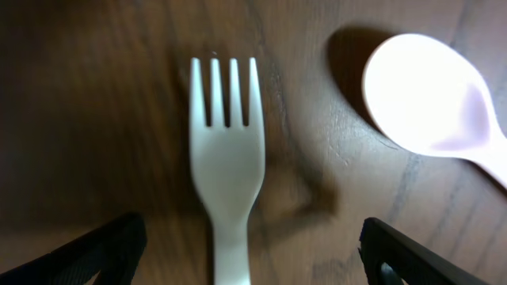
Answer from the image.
vertical end effector jog to the white handle near column 230, row 238 in wrist frame - down 0.7 cm
Up/down to aim the gripper at the white plastic fork (camera frame) - up
the white handle near column 230, row 238 lateral position vs fingertips - left 0.8 cm
sideways alignment to the white plastic fork - left 0.8 cm
